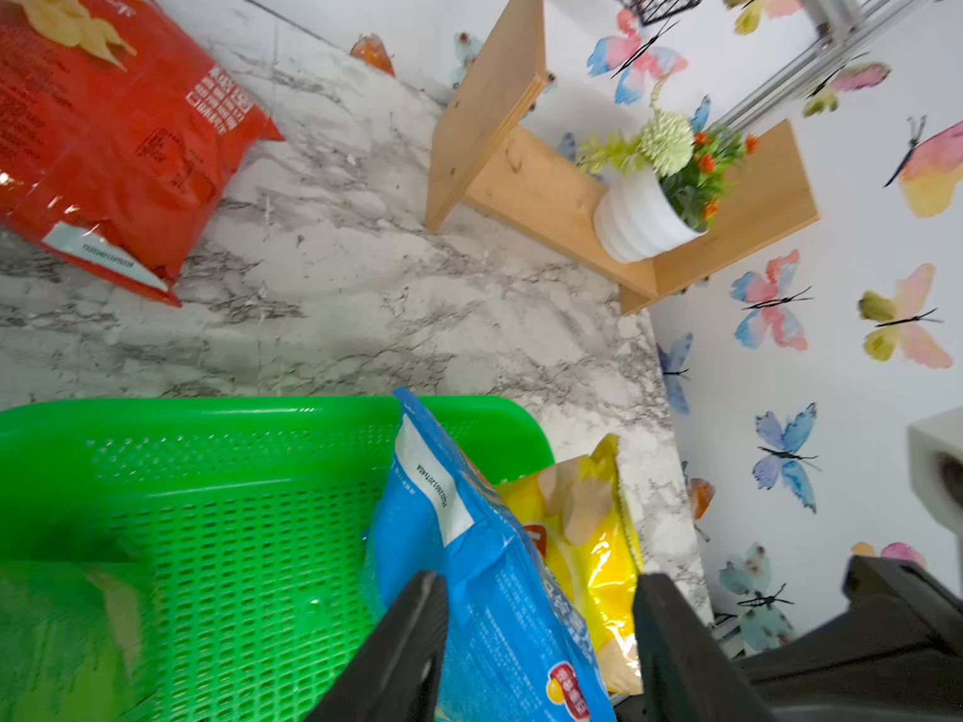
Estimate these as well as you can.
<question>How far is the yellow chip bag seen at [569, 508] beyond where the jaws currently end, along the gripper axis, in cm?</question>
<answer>15.6</answer>
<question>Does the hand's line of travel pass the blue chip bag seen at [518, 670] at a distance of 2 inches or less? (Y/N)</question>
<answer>N</answer>
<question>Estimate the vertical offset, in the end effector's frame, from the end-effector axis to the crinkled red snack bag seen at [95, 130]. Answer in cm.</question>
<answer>up 8.4</answer>
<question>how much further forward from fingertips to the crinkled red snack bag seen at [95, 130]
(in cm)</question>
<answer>23.4</answer>
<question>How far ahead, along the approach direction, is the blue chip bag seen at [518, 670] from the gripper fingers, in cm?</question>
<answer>2.9</answer>
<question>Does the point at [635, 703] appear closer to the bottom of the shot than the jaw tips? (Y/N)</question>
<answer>Y</answer>
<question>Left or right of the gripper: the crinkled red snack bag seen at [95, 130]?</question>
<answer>left</answer>
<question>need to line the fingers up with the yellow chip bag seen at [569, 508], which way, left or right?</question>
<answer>right</answer>
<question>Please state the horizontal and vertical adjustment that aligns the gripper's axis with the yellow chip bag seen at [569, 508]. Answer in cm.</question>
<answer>right 2.1, down 13.7</answer>
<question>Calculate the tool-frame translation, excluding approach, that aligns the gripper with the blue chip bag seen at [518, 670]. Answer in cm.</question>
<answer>left 0.8, down 8.3</answer>
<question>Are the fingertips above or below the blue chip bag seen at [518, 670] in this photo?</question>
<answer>above</answer>
